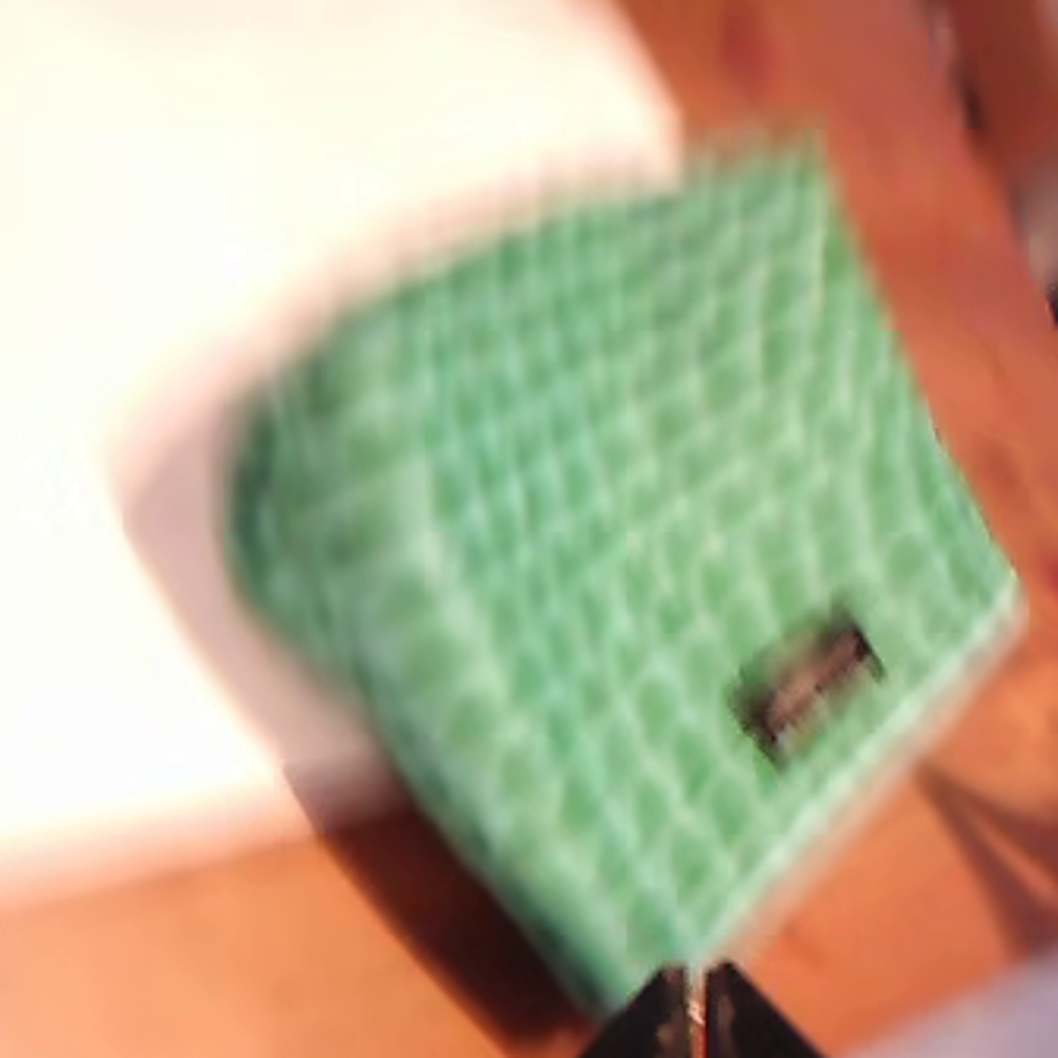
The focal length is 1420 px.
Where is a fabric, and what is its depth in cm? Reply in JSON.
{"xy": [558, 495], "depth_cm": 28.1}
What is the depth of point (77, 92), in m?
0.287
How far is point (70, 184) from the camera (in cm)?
27.8
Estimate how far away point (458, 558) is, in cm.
25.4
